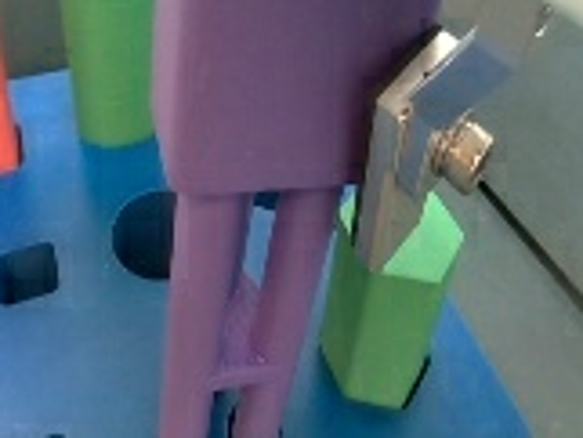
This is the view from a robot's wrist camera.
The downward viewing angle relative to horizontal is 40 deg.
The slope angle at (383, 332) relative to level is 89 deg.
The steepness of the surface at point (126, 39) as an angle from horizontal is 89 deg.
